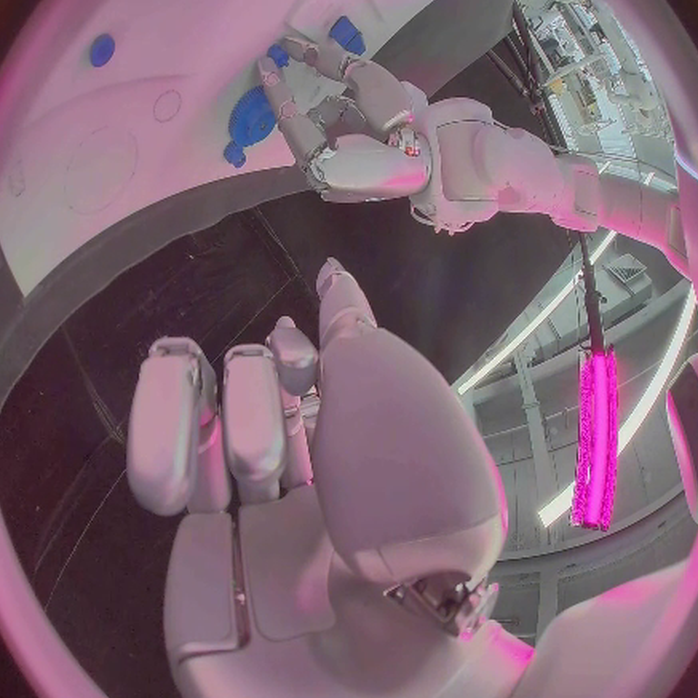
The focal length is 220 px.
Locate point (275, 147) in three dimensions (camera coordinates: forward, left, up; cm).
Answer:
(25.0, 10.7, 23.4)

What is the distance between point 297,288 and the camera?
3.373 ft

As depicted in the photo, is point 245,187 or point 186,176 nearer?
point 186,176

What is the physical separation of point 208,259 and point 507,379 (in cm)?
303.1

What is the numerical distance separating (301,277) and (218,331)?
458 mm

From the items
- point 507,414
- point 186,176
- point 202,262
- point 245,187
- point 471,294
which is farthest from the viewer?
point 507,414

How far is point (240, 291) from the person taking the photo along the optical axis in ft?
2.598

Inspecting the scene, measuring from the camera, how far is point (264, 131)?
7.16 inches

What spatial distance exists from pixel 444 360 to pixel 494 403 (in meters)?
1.956

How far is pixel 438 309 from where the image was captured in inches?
37.75

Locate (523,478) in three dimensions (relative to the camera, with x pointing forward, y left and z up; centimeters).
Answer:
(178.8, -196.1, -116.7)

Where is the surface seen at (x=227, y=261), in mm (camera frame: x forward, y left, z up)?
(764, 490, 284)

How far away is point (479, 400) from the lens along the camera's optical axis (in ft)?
8.144

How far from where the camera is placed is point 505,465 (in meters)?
2.060

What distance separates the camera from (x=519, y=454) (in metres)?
1.947

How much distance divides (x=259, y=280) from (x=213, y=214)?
2.084ft

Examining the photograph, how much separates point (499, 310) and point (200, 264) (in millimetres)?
1326

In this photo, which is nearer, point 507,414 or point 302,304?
point 302,304

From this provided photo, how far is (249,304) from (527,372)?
9.625 feet

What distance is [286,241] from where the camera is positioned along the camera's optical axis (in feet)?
3.088

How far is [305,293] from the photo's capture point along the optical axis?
3.458 feet

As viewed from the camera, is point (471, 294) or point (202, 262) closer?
point (202, 262)

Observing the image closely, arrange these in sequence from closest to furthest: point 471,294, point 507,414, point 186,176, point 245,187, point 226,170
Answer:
1. point 186,176
2. point 226,170
3. point 245,187
4. point 471,294
5. point 507,414
